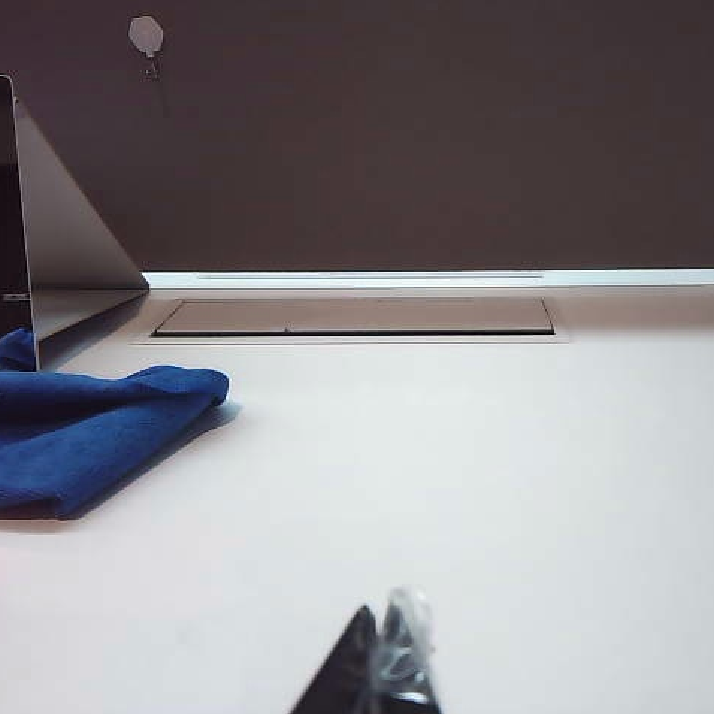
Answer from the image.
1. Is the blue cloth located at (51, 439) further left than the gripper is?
Yep.
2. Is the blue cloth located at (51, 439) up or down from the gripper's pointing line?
down
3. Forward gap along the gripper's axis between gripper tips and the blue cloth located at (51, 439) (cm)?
26.3
